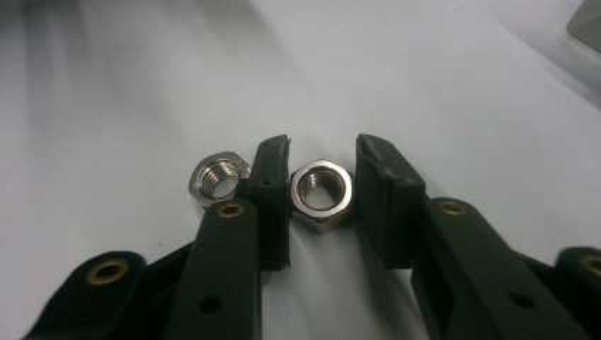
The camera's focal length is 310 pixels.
Estimate the camera's range to point (126, 167). In cm, please. Number only. 12.9
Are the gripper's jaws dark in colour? Yes
Depth to the nut at (321, 193), please. In cm, please. Number only. 10.3
Point (488, 50) or point (359, 251), farther from camera? point (488, 50)
what depth is point (467, 30) at
In cm, please. Number only. 13.9
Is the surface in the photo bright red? No
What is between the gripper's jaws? A metal hex nut
